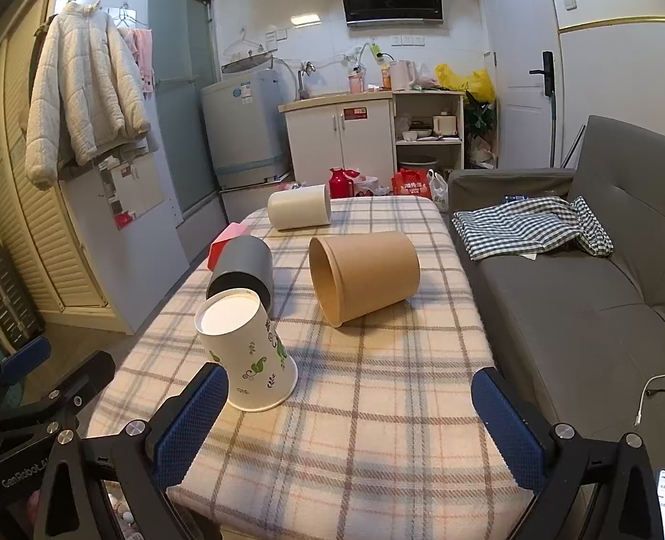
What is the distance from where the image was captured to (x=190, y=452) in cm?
6.9

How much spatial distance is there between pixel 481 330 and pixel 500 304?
0.412 m

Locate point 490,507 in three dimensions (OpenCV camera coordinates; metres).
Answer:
(0.095, 0.147, 0.116)

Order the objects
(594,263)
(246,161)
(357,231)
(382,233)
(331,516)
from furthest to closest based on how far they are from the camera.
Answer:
(246,161) → (594,263) → (357,231) → (382,233) → (331,516)

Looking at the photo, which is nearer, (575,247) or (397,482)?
(397,482)

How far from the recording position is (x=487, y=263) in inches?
27.75

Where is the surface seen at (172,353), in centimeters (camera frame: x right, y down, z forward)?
(-17.9, 9.0, 28.0)

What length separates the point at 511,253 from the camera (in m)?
0.711

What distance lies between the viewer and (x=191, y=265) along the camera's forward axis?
1.657m

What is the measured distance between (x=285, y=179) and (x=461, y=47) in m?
1.723

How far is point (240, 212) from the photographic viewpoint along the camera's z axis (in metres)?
2.080

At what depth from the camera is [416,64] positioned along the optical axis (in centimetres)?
159.1

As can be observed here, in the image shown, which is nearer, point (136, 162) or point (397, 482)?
point (397, 482)

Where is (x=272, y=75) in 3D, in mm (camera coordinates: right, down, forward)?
(-454, -1399, 1743)

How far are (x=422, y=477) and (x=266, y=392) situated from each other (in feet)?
0.425

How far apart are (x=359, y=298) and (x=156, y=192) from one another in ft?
5.040

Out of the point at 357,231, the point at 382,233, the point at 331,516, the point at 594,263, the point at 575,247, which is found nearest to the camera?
the point at 331,516

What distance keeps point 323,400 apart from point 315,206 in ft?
1.093

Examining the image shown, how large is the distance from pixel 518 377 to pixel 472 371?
0.381 meters

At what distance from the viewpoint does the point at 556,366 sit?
39.7cm

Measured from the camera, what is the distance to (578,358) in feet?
1.283

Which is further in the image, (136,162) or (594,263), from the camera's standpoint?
(136,162)

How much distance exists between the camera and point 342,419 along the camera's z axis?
0.198 m
